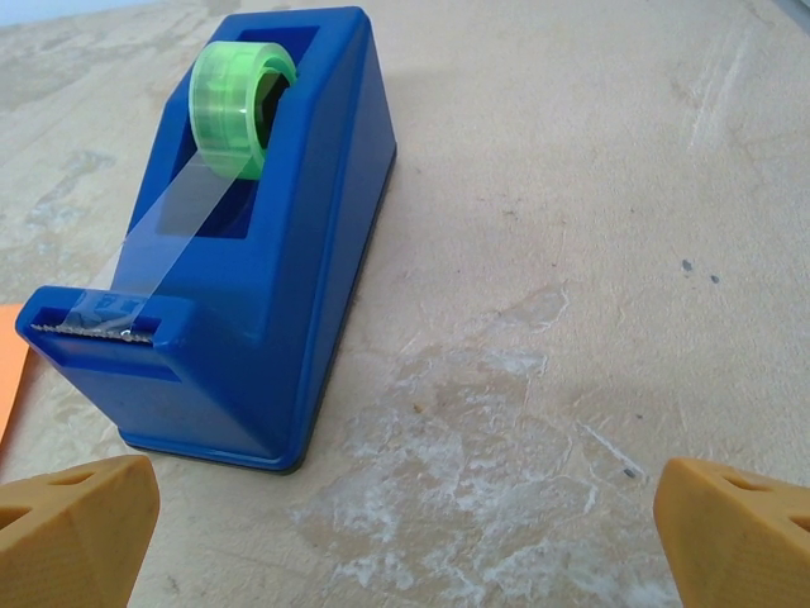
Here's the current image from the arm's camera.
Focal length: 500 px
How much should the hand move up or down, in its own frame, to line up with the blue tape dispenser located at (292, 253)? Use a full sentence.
Seen from the wrist camera, the blue tape dispenser located at (292, 253) sits off the gripper axis vertically, at 2.1 centimetres up.

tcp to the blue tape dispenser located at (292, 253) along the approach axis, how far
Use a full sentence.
Looking down the gripper's axis, the fingertips are behind the blue tape dispenser located at (292, 253) by 6.2 centimetres.

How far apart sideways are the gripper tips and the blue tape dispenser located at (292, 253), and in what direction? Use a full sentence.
The arm's lateral step to align the jaws with the blue tape dispenser located at (292, 253) is 3.2 centimetres to the left.

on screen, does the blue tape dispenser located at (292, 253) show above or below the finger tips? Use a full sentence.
In the image, the blue tape dispenser located at (292, 253) is above the finger tips.

